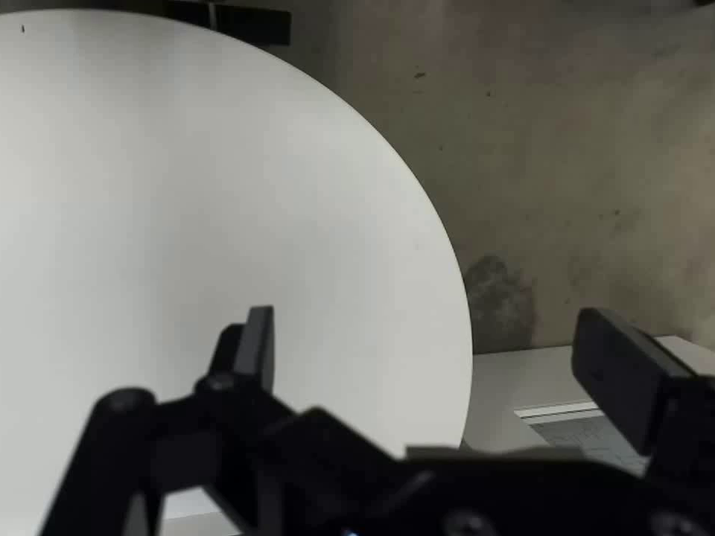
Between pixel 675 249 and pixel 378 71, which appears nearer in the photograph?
pixel 378 71

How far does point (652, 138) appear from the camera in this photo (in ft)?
5.44

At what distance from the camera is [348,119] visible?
0.62 m

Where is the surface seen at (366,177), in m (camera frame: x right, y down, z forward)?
(0.009, -0.106, 0.641)

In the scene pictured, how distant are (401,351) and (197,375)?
253mm

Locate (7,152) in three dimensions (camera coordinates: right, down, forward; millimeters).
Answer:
(-358, -118, 536)

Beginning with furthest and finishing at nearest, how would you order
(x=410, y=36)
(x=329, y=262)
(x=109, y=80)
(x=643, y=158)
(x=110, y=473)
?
(x=643, y=158) > (x=410, y=36) > (x=329, y=262) > (x=109, y=80) > (x=110, y=473)

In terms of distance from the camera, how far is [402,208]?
26.00 inches

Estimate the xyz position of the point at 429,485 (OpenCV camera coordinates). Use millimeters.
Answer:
(11, 32, 83)

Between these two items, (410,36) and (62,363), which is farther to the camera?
(410,36)

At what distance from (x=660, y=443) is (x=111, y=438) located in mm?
96

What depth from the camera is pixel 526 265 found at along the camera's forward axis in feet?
5.40

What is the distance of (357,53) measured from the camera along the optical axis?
1382 mm

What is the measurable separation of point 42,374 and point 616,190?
1583 mm

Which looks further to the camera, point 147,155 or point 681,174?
point 681,174

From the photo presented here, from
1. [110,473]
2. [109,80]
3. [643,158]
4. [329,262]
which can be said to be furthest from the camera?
[643,158]

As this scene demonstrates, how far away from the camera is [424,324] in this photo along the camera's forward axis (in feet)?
2.29

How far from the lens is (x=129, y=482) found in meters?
0.09

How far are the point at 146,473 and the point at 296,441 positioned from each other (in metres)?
0.03

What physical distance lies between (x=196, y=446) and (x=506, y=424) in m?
1.31

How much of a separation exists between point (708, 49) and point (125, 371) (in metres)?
1.79

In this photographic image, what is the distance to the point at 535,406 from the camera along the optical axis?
4.603 ft

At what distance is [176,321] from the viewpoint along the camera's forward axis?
2.038 ft
